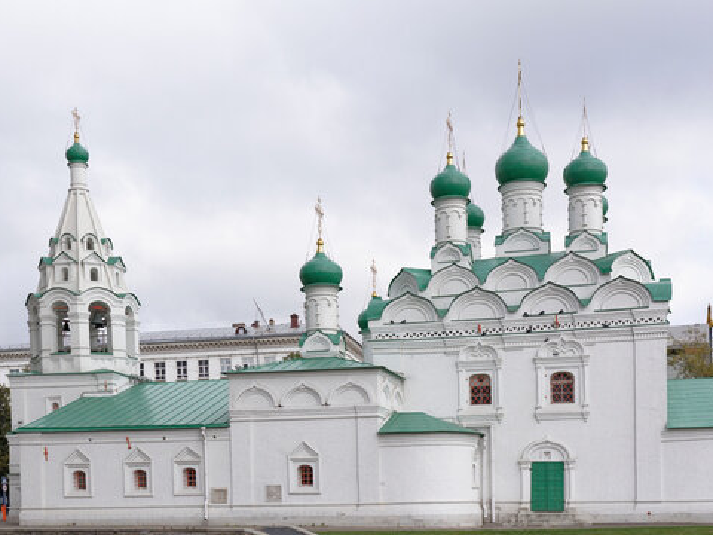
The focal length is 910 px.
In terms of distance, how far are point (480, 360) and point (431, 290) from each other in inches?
102

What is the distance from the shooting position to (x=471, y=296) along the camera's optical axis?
24687 mm

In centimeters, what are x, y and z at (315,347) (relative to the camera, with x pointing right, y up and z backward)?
(-118, -230, -2641)

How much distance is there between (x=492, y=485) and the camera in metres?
23.8

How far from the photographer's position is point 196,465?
24484 millimetres

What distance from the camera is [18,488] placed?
2756 cm

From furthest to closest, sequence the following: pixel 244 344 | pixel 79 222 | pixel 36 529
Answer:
pixel 244 344
pixel 79 222
pixel 36 529

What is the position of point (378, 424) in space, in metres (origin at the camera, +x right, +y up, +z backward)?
(0.54, -3.96, -23.08)

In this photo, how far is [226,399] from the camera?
26078 millimetres

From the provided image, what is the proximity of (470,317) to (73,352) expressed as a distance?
40.5ft

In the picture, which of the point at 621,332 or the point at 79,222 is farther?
the point at 79,222

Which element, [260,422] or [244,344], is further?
[244,344]

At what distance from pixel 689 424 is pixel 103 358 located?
17.2m

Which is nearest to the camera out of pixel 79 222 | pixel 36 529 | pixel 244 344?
pixel 36 529

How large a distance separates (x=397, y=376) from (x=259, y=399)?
3.71 metres

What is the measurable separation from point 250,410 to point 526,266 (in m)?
8.35

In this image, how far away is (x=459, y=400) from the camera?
24297mm

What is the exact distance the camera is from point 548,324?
23953 millimetres

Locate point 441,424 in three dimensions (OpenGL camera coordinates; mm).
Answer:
(2162, -3965, -23125)

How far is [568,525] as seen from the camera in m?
22.6

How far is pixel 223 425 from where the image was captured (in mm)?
24328

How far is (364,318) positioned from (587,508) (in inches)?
354

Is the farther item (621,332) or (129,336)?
(129,336)
